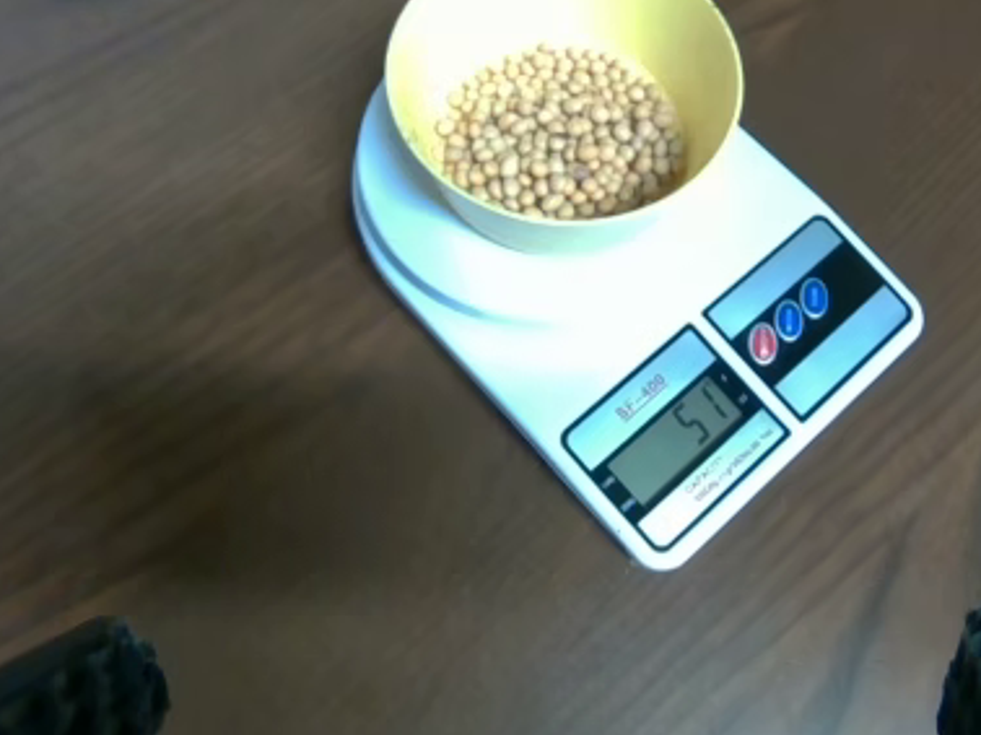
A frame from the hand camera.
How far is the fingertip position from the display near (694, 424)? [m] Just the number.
0.216
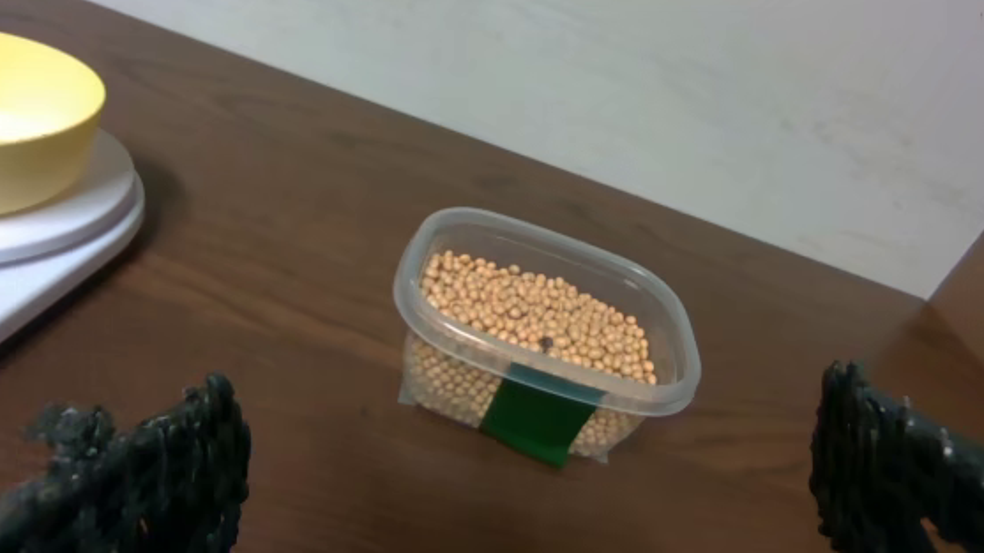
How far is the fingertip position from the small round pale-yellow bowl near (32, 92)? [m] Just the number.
0.344
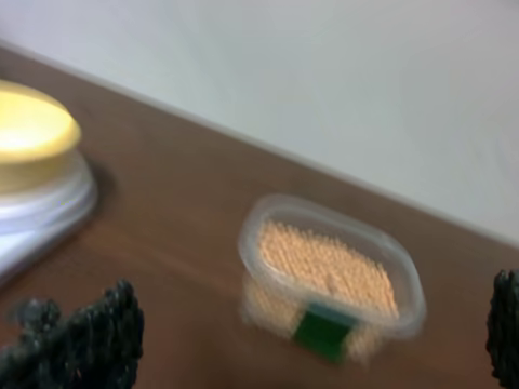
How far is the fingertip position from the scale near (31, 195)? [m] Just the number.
0.275
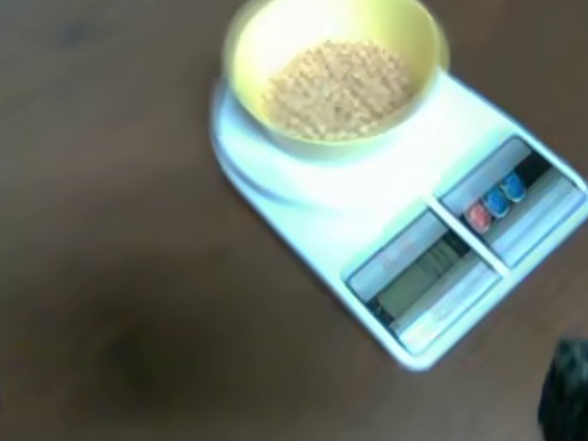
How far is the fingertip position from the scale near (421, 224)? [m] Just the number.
0.253
